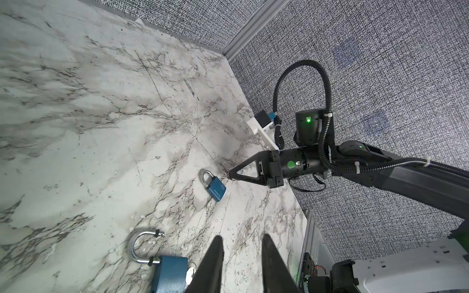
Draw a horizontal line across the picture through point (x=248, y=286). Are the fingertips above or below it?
The fingertips appear above point (x=248, y=286) in the picture.
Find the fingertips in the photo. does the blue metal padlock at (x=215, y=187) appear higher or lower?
In the photo, the blue metal padlock at (x=215, y=187) appears higher than the fingertips.
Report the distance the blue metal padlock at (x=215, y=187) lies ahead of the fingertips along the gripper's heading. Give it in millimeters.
204 millimeters ahead.
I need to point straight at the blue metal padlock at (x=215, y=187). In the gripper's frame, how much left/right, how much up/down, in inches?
The gripper should go 1.9 inches left and 4.9 inches down.
